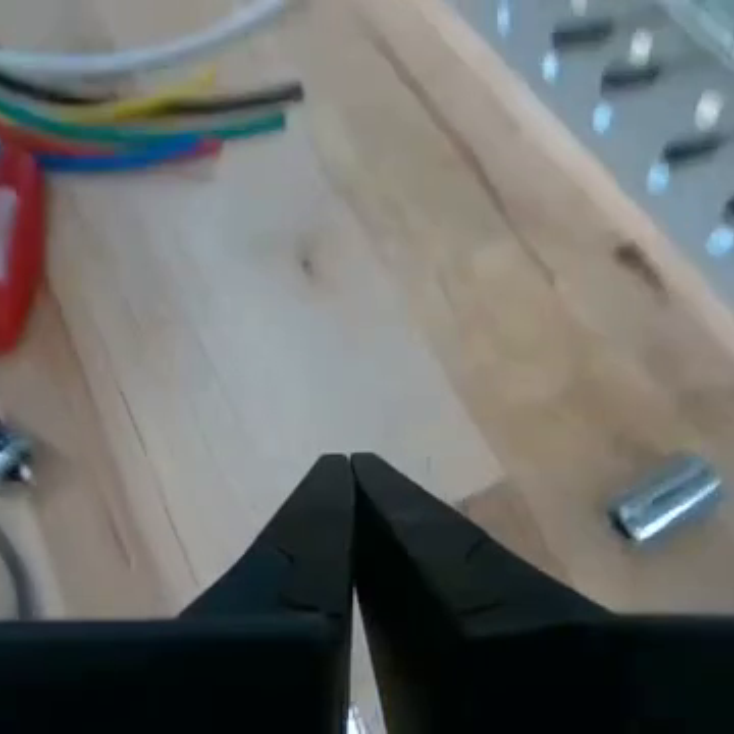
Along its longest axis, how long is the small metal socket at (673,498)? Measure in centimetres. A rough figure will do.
About 3 centimetres.

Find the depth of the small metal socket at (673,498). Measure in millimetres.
It's roughly 167 millimetres from the lens.

